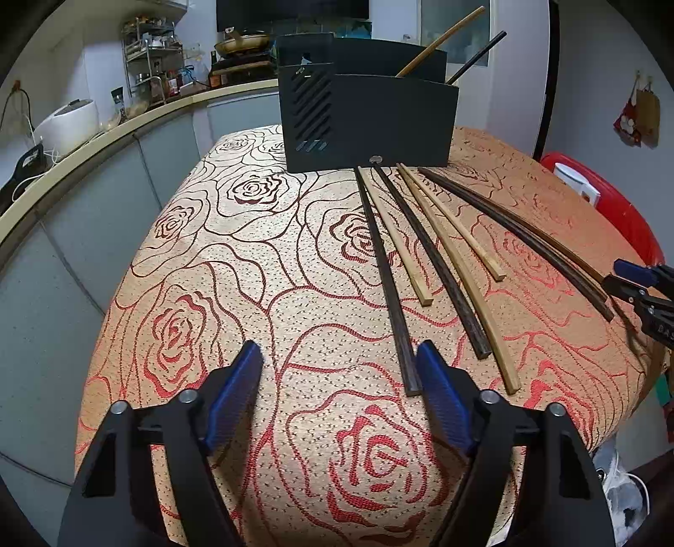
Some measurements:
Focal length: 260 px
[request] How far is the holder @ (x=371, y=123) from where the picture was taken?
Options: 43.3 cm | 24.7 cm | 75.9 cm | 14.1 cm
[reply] 24.7 cm
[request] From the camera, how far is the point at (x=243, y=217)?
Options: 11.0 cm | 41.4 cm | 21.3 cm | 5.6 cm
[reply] 21.3 cm
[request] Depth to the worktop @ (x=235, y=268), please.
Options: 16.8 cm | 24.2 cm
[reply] 16.8 cm
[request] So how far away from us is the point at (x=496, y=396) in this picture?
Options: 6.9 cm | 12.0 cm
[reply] 6.9 cm
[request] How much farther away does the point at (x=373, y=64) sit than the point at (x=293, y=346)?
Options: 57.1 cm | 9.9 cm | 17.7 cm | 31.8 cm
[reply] 9.9 cm
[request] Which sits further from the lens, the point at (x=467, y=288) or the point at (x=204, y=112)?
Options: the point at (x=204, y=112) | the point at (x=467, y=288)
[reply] the point at (x=204, y=112)
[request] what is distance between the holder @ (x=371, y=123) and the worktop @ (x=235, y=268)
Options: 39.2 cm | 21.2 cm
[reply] 21.2 cm
